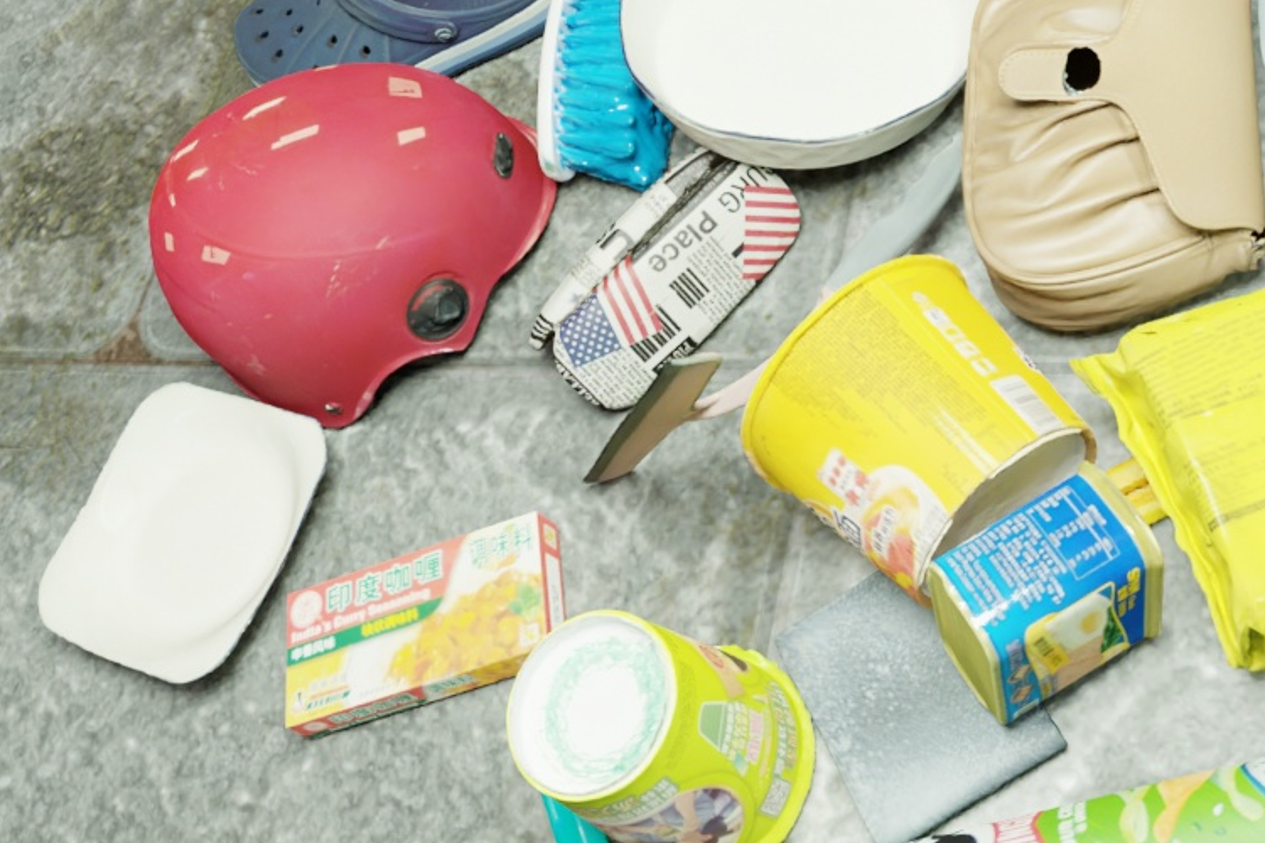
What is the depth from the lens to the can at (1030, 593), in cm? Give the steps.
Edge pixels: (950, 656), (1150, 529)
Physical size across the view ≈ 10.1 cm
Size in pixels = √((1150 - 950)² + (656 - 529)²) = 237 px
Focal length ≈ 1550 px
Distance = focal length · physical size / size in pixels = 1550 · 10.1 / 237 = 66.1 cm
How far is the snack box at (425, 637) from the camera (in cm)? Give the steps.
Edge pixels: (284, 674), (562, 580)
Physical size across the view ≈ 15.5 cm
Size in pixels = √((562 - 284)² + (674 - 580)²) = 293 px
Distance = focal length · physical size / size in pixels = 1550 · 15.5 / 293 = 82.0 cm
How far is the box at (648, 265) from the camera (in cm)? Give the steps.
Edge pixels: (776, 173), (571, 388)
Physical size across the view ≈ 16.6 cm
Size in pixels = √((776 - 571)² + (388 - 173)²) = 297 px
Distance = focal length · physical size / size in pixels = 1550 · 16.6 / 297 = 86.6 cm
